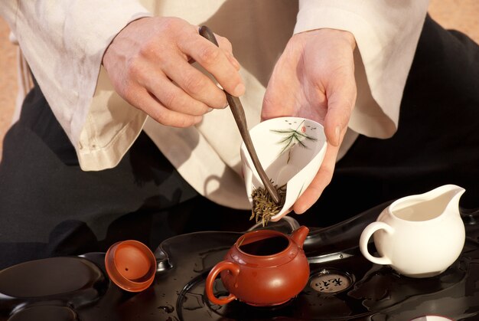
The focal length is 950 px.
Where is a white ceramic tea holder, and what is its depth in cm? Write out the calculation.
Location: (285, 156)
Endpoints: (252, 204), (306, 119)
Apparent size = sqrt((306 - 252)^2 + (204 - 119)^2) = 101 px
Actual size ≈ 10.0 cm
Depth = focal length * actual size / apparent size = 950 * 10.0 / 101 = 94.1 cm
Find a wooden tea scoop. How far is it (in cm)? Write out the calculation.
Location: (244, 126)
Endpoints: (204, 25), (276, 203)
Apparent size = sqrt((276 - 204)^2 + (203 - 25)^2) = 192 px
Actual size ≈ 17.3 cm
Depth = focal length * actual size / apparent size = 950 * 17.3 / 192 = 85.6 cm
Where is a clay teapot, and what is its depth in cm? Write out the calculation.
Location: (262, 268)
Endpoints: (206, 291), (304, 252)
Apparent size = sqrt((304 - 206)^2 + (291 - 252)^2) = 105 px
Actual size ≈ 9.3 cm
Depth = focal length * actual size / apparent size = 950 * 9.3 / 105 = 84.1 cm
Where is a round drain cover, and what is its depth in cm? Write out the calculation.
Location: (330, 281)
Endpoints: (309, 283), (352, 280)
Apparent size = sqrt((352 - 309)^2 + (283 - 280)^2) = 43 px
Actual size ≈ 4.0 cm
Depth = focal length * actual size / apparent size = 950 * 4.0 / 43 = 88.4 cm
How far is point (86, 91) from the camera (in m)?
0.99
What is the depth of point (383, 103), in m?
1.10
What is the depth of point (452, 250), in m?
0.86
